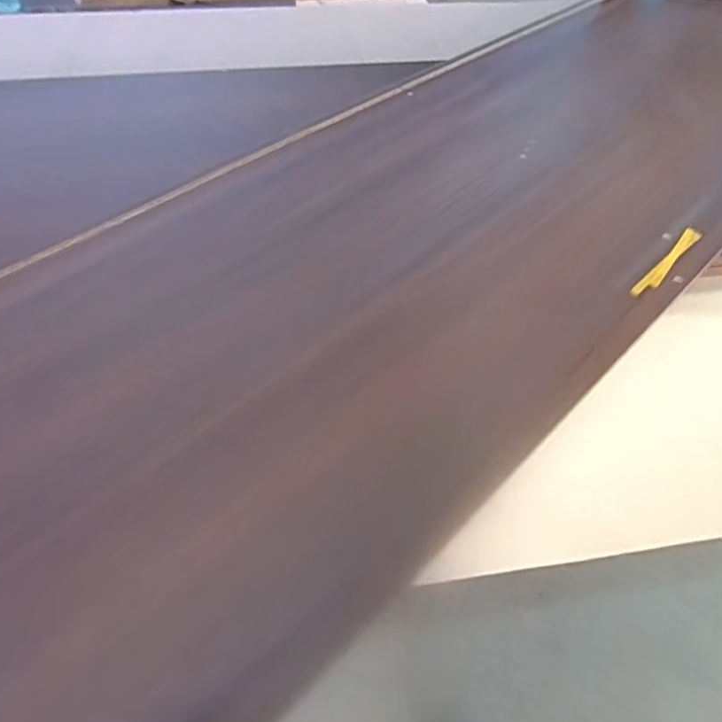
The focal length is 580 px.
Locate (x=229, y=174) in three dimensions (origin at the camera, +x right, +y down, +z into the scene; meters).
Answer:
(-0.188, -0.267, 0.802)

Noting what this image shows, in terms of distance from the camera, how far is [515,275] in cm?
72.2

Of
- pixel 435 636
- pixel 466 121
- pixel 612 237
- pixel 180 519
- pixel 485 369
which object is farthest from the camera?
pixel 435 636

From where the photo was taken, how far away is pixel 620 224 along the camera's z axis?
2.583 ft

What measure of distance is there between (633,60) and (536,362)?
78.1cm

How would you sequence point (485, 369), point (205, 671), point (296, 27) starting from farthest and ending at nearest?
point (296, 27) > point (485, 369) > point (205, 671)

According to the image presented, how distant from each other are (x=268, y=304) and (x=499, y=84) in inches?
24.53

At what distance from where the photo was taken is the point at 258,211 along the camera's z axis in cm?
75.8

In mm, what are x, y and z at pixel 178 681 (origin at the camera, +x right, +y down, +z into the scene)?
(-137, 238, 466)

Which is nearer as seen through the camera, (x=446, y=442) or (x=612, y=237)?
(x=446, y=442)

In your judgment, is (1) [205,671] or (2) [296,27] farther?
(2) [296,27]

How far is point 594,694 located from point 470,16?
158.9cm

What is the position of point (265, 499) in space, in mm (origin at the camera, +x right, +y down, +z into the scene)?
(-87, 122, 544)

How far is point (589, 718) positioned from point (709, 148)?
3.458ft

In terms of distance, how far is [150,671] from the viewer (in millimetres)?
473

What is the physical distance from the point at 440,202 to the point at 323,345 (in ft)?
0.949

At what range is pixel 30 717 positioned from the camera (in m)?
0.455

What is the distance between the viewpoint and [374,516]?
1.779 ft

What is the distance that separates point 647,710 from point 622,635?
0.435 feet

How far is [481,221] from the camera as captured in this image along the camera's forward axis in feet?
2.533

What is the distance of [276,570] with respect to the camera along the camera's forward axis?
506 millimetres

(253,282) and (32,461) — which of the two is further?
(253,282)

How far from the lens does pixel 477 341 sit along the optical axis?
0.664 meters
